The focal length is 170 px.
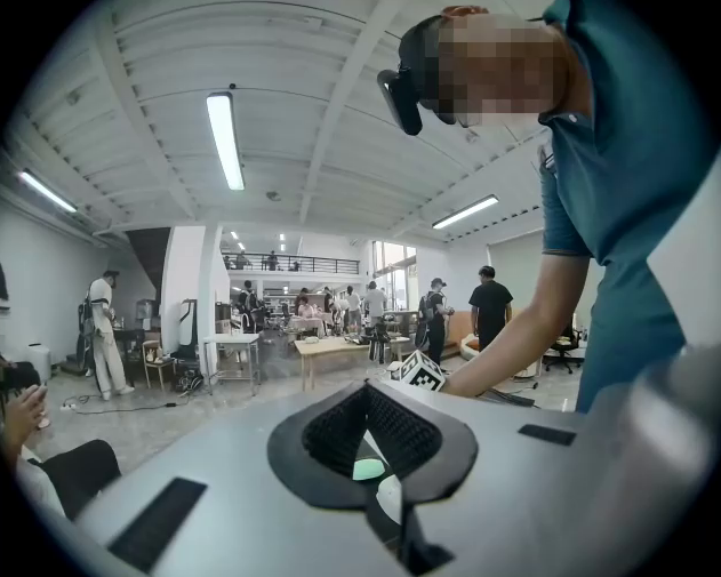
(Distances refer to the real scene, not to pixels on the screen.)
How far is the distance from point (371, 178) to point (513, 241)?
11.191ft

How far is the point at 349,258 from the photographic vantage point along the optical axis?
17.922 feet

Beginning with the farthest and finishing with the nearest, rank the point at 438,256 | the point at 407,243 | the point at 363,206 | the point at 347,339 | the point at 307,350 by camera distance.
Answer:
the point at 438,256 > the point at 407,243 > the point at 363,206 > the point at 347,339 > the point at 307,350

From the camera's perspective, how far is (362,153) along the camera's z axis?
1672 millimetres

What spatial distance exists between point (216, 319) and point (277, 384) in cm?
176.3

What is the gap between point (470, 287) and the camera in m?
3.983

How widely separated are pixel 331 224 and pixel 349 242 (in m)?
2.319

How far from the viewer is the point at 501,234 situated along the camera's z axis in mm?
3152

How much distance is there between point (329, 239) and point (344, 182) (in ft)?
10.278

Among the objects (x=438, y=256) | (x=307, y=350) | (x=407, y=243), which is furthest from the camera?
(x=438, y=256)

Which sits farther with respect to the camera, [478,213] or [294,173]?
[478,213]

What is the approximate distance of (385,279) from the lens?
18.268 ft

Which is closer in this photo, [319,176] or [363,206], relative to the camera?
[319,176]

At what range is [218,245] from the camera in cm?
247.8

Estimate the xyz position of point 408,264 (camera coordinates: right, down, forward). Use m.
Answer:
(1.485, -0.745, 5.182)

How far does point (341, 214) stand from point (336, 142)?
5.133ft

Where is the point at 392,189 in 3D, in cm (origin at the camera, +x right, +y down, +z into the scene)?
(47.7, -148.8, 233.8)

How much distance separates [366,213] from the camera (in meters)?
3.050

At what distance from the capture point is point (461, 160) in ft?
5.430

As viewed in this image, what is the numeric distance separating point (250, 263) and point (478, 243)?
641.9 centimetres

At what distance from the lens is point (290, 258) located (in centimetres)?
490.0

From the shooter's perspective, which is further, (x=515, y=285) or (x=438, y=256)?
(x=438, y=256)

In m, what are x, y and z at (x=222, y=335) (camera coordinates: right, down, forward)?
(-2.189, 0.742, 2.242)
